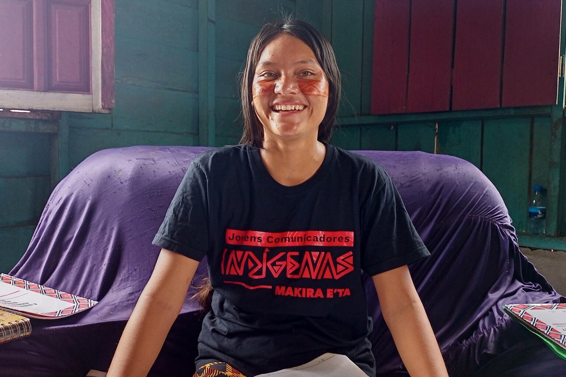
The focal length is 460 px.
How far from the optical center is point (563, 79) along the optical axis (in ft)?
8.03

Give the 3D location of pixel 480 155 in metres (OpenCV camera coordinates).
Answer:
(1.20, -0.20, 2.79)

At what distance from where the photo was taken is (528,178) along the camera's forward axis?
262 cm

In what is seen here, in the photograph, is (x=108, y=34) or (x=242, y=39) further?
(x=242, y=39)

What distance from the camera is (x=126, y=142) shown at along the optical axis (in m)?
2.52

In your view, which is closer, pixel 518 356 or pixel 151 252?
pixel 518 356

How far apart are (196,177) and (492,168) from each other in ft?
7.56

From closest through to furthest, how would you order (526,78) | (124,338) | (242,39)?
(124,338)
(526,78)
(242,39)

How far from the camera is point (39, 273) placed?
4.68 ft

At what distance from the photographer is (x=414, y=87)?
118 inches

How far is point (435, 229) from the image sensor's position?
1.35m

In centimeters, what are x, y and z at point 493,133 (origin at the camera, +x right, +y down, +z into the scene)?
(125, -33, 274)

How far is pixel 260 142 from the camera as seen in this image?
1.05 metres

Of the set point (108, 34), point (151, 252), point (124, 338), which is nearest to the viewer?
point (124, 338)

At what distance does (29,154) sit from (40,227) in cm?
80

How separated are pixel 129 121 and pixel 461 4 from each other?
6.81ft

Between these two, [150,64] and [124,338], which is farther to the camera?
[150,64]

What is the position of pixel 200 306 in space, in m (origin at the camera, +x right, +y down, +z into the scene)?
(-0.22, 0.32, 1.24)

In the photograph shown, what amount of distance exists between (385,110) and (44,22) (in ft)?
6.81

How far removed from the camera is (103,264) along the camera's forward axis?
54.6 inches

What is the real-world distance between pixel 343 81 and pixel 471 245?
7.47 ft

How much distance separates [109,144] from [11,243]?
2.21ft

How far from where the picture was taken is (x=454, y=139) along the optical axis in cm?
290
